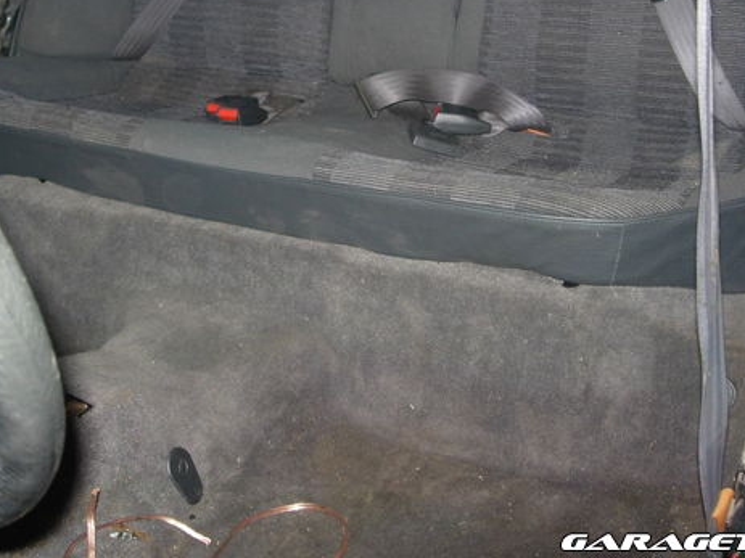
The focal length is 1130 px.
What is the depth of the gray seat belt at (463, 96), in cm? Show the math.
Edges: (355, 85), (542, 112)
Real span ≈ 24.5 cm
Apparent span = √((542 − 355)² + (112 − 85)²) = 189 px
Distance from the camera = focal length × real span / apparent span = 1130 × 24.5 / 189 = 146.5 cm
